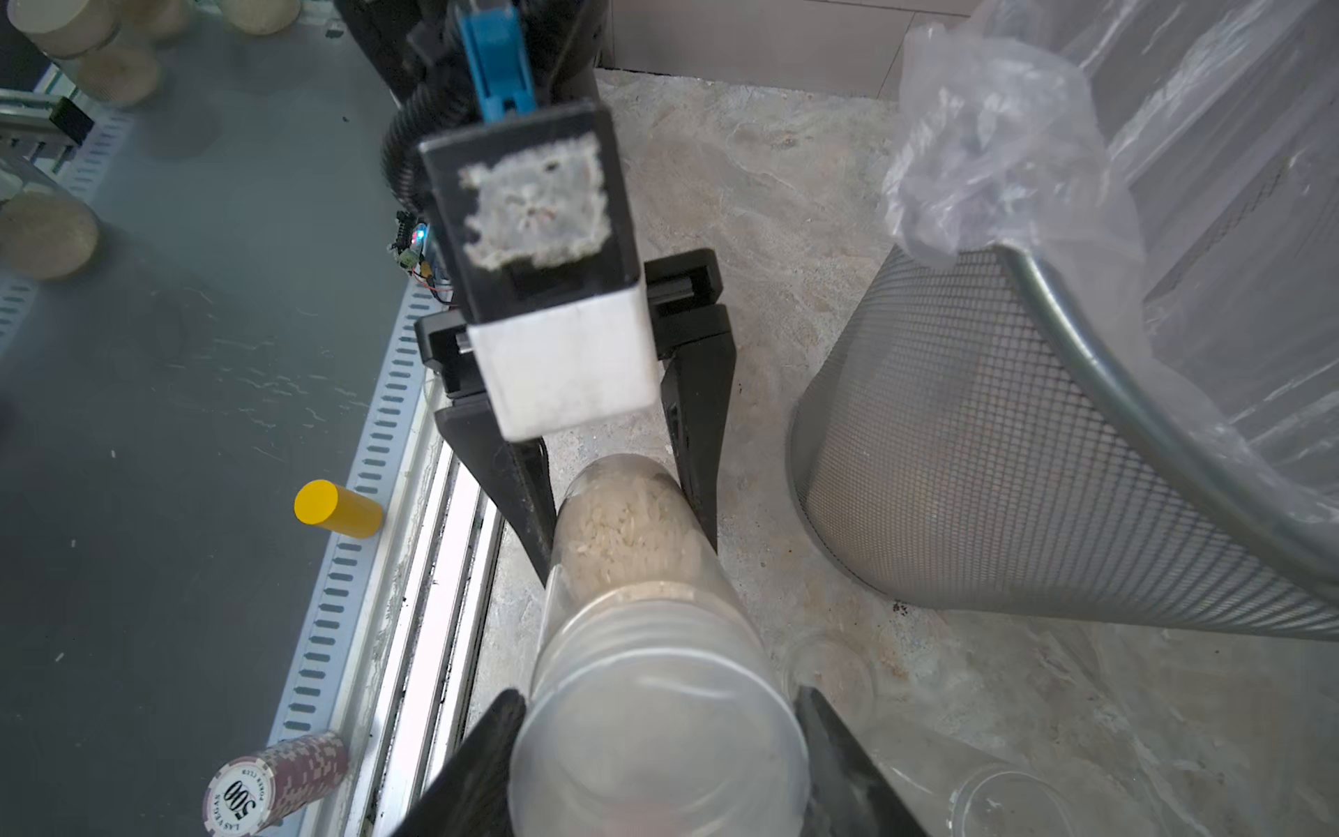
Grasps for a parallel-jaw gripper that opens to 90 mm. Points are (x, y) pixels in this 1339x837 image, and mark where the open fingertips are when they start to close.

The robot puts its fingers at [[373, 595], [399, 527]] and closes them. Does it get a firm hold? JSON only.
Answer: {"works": false, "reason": "misses"}

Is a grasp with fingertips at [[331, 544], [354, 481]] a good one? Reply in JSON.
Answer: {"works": true}

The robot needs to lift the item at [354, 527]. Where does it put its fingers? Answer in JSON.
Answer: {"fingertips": [[326, 545], [359, 478]]}

